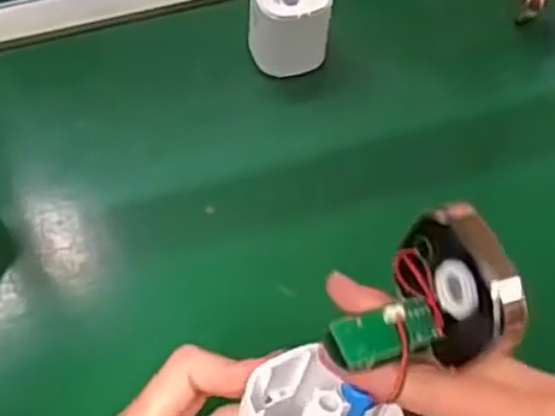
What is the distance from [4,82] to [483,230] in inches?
18.74

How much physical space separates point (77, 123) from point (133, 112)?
4.5cm

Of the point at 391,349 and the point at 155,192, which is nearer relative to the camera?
the point at 391,349

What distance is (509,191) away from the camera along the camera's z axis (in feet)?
2.19

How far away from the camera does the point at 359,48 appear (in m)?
0.72

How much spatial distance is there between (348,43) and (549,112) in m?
0.18

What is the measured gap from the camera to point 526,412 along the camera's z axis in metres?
0.28

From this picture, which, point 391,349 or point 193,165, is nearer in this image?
point 391,349

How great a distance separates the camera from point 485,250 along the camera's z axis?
0.27m

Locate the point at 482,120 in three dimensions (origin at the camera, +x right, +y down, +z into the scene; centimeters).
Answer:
(17.0, -7.2, 69.0)

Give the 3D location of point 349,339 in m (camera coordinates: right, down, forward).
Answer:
(0.025, 0.046, 0.288)

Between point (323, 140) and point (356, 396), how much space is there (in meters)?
0.39

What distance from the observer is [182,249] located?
2.198 ft

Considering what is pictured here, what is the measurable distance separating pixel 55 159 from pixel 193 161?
0.357 feet

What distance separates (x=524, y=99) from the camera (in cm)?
67.9

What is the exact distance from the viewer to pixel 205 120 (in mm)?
661

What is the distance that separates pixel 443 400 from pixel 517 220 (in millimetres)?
397

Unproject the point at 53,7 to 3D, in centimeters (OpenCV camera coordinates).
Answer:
(-18.6, -16.6, 68.7)

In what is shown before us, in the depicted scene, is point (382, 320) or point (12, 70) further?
point (12, 70)

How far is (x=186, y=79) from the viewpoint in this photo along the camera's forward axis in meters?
0.65

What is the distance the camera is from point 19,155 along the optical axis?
2.130ft
